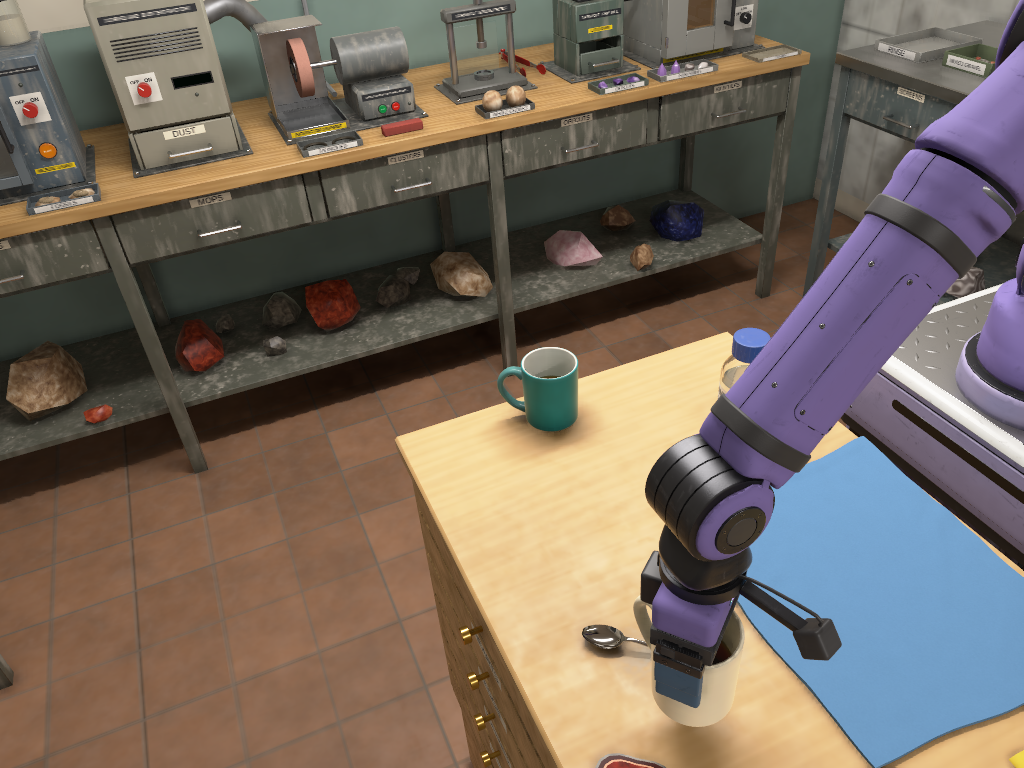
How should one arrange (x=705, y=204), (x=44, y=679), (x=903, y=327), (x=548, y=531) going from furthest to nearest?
(x=705, y=204) > (x=44, y=679) > (x=548, y=531) > (x=903, y=327)

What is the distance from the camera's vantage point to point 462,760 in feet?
5.564

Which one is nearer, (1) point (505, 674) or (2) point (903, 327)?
(2) point (903, 327)

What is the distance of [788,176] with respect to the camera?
3.586 metres

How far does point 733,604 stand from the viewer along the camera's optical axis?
690 millimetres

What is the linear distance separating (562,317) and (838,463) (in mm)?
2027

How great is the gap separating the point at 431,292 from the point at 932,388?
196.1 cm

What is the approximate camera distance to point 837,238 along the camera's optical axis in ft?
9.631

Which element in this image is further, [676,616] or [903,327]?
[676,616]

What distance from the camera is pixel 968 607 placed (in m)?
0.875

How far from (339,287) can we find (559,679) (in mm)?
1963

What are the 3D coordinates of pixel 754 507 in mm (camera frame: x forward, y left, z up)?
(582, -173, -88)

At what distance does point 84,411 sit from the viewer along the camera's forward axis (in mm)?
2397

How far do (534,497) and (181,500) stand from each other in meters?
1.670

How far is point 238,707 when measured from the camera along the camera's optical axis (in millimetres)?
1830

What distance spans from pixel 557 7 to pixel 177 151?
1.193m

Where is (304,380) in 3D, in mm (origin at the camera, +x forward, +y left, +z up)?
(2831, 719, 12)

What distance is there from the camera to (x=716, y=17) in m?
2.467

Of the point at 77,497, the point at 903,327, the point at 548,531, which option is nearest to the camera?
the point at 903,327

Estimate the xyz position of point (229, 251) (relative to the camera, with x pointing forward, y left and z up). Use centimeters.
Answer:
(276.7, 95.7, 44.9)

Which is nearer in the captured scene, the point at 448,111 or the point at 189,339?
the point at 448,111

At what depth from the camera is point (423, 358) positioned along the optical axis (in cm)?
289.0

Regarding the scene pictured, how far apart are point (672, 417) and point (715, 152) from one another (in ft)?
8.150
